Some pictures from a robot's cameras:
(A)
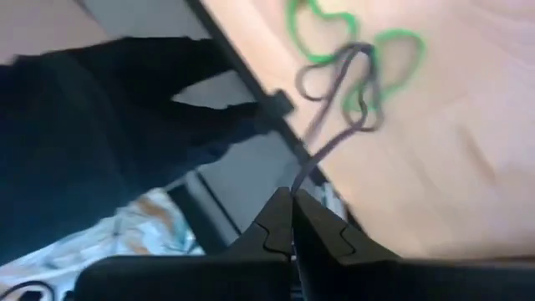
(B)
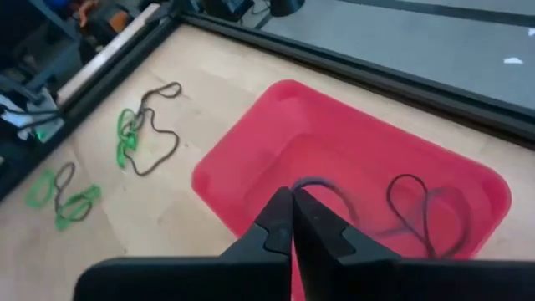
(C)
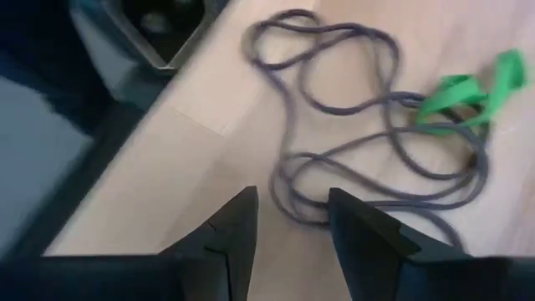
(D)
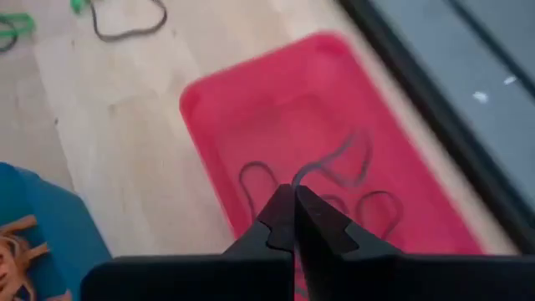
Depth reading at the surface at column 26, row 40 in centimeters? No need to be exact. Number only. 27
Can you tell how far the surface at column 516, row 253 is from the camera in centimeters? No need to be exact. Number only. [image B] 18
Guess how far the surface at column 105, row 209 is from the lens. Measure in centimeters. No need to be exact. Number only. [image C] 12
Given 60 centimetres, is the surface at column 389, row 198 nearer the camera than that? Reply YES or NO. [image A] YES
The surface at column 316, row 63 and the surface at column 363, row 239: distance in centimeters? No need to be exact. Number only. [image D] 17
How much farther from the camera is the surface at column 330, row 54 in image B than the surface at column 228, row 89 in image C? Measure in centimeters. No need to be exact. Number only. 17
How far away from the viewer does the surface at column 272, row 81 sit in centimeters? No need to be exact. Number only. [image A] 26
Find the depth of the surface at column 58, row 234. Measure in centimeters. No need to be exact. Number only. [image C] 12
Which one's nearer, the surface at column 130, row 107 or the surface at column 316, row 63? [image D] surface at column 316, row 63
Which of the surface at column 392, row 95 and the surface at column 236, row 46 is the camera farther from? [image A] surface at column 236, row 46
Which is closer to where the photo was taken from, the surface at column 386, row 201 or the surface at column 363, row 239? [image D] surface at column 363, row 239
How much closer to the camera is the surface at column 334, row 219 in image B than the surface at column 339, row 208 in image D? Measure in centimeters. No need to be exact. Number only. 14
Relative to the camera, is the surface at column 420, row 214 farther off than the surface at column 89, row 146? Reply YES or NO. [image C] NO
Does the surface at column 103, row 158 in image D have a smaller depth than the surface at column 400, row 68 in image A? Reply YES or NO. NO
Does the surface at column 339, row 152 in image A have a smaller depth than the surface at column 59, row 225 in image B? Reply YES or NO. YES
